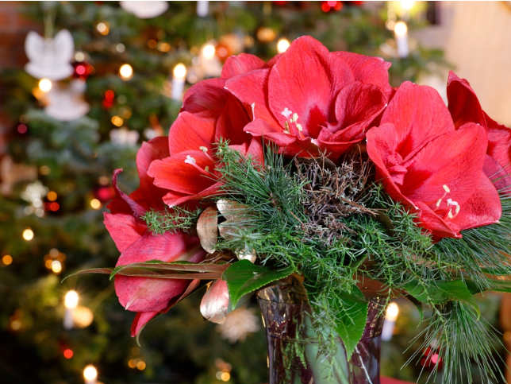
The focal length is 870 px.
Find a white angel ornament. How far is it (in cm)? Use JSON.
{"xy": [49, 56], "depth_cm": 207.7}
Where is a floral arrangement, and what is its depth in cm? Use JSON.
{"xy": [331, 203], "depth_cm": 88.1}
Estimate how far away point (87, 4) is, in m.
2.195
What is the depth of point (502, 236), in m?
0.911
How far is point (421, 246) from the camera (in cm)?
86.5
